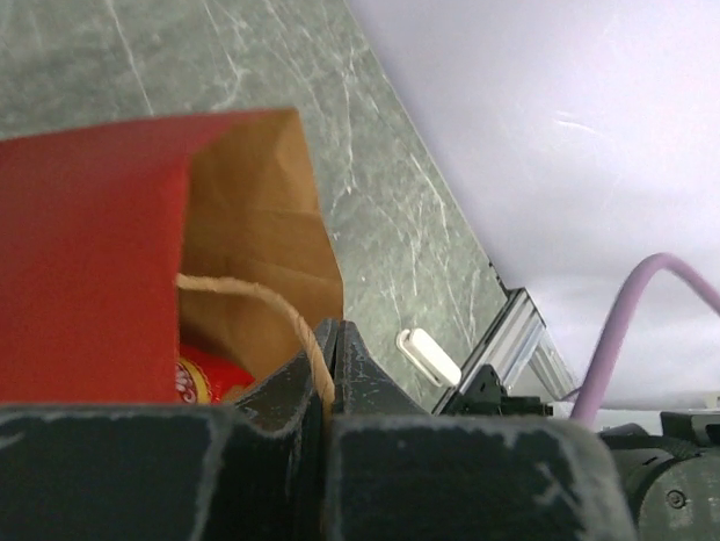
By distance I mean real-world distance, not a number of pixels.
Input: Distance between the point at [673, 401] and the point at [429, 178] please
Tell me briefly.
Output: 58.8 cm or so.
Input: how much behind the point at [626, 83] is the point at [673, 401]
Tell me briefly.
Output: Close to 22.2 cm.
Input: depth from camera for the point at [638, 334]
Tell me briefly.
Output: 76.4 cm from the camera.
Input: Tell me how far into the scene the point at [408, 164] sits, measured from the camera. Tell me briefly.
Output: About 71.1 cm from the camera.
